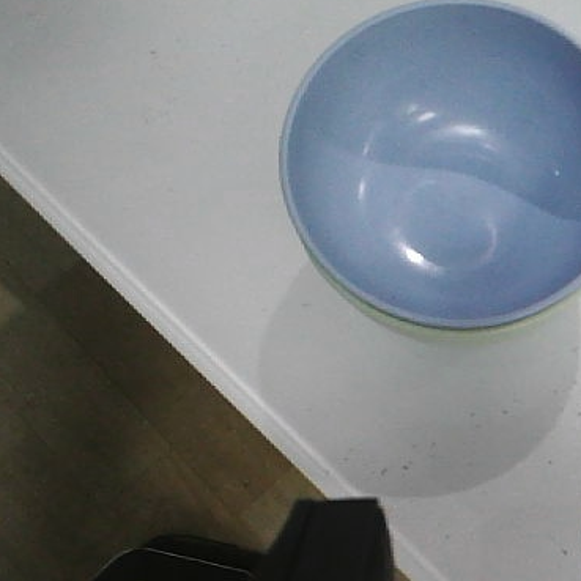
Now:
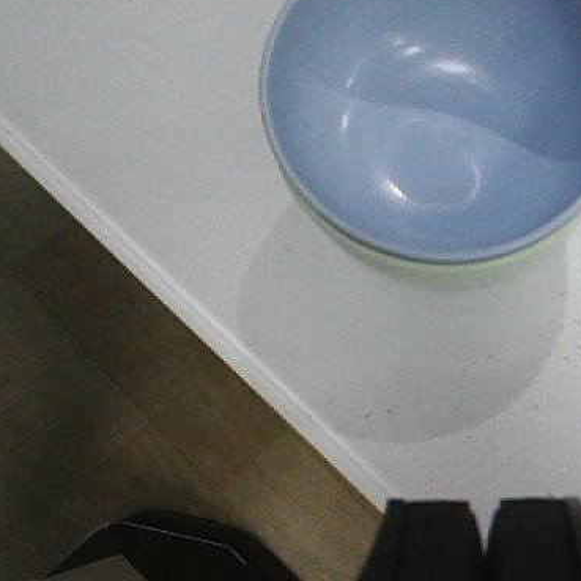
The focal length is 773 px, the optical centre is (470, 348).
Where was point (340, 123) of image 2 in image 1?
[358, 187]
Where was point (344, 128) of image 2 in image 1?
[361, 191]
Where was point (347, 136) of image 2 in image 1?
[364, 199]
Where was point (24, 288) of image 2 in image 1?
[48, 315]
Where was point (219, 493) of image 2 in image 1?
[239, 517]
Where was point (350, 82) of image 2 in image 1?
[367, 147]
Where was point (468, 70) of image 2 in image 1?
[482, 133]
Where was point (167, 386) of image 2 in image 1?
[188, 411]
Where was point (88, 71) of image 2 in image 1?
[115, 132]
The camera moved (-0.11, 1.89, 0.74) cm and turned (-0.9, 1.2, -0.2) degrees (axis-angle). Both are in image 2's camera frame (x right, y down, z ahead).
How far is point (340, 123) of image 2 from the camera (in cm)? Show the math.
Same point in image 1: (358, 187)
Lens distortion: small
With the camera's turn undone = (358, 187) rotated by (0.9, -1.2, 0.2) degrees = (342, 173)
Shift in y = 173 − 123 = 50 px
Pixels from centre = 173 − 348 = -175 px
Depth = (focal length × move down − pixels from centre × move ahead) / shift = (773 × 1.89 − (-175) × 0.74) / 50 = (1460.97 − (-129.5)) / 50 = 1590.47 / 50 = 31.8 cm
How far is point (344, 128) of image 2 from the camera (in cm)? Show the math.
Same point in image 1: (361, 191)
Lens distortion: small
With the camera's turn undone = (361, 191) rotated by (0.9, -1.2, 0.2) degrees = (345, 177)
Shift in y = 177 − 128 = 49 px
Pixels from centre = 177 − 348 = -171 px
Depth = (focal length × move down − pixels from centre × move ahead) / shift = (773 × 1.89 − (-171) × 0.74) / 49 = (1460.97 − (-126.54)) / 49 = 1587.51 / 49 = 32.4 cm
